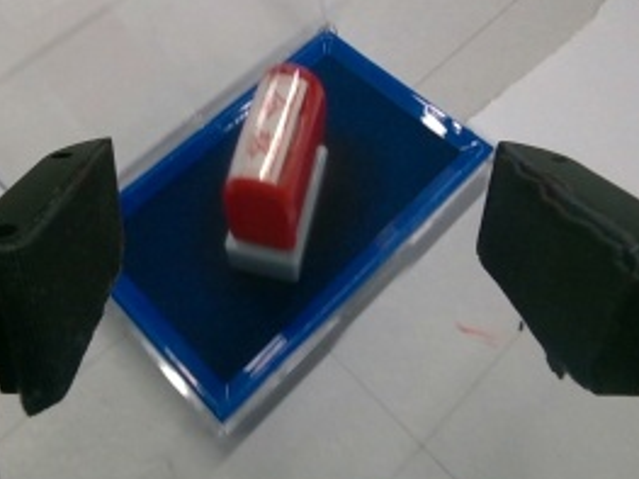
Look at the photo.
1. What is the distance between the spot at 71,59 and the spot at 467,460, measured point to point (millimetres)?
218 mm.
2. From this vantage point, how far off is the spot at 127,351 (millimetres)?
175 mm.
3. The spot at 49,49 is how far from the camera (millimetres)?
215 mm.
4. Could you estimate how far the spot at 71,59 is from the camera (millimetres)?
219 mm.
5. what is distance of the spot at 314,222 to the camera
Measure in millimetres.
181 mm.
